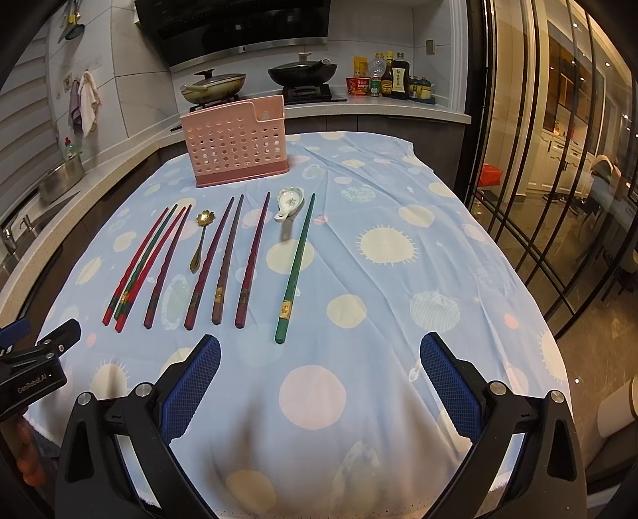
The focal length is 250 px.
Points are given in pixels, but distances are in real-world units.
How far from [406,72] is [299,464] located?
4.561ft

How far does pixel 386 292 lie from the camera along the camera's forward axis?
0.222m

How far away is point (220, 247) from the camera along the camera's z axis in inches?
11.00

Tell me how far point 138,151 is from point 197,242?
28.00 inches

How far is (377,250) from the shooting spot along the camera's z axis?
0.869 ft

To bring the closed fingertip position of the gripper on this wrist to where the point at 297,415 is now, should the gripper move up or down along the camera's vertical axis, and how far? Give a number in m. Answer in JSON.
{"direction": "down", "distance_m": 0.063}

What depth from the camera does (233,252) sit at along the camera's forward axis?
0.273 metres

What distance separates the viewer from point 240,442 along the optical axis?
5.15 inches

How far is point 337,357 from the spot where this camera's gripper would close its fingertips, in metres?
0.059

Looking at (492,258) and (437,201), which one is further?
(437,201)

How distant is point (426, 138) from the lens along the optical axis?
0.876m

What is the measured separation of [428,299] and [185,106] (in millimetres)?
1610

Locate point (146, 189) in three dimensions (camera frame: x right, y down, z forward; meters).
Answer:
(-0.411, -0.186, 0.457)

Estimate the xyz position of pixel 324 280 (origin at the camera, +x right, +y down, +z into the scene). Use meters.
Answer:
(0.004, 0.011, 0.237)

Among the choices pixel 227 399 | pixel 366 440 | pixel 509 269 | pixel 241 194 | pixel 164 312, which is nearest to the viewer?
pixel 366 440

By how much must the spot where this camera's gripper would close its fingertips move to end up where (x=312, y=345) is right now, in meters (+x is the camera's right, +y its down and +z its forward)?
(-0.007, 0.023, 0.058)

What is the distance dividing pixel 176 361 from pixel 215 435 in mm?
75

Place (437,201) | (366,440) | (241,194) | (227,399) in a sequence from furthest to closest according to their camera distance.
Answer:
(241,194)
(437,201)
(227,399)
(366,440)

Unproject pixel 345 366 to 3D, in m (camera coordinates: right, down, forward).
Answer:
(0.018, 0.072, 0.173)

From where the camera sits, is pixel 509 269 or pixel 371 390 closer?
pixel 371 390

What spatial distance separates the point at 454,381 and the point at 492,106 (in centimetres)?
115.2

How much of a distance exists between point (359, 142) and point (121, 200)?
0.718m

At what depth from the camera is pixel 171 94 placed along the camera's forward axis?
0.966 m

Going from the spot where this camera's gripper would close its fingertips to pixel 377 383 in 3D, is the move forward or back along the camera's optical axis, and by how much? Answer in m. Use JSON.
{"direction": "forward", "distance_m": 0.032}

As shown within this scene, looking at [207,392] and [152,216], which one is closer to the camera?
[207,392]

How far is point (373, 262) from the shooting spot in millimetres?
251

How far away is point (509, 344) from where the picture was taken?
0.551ft
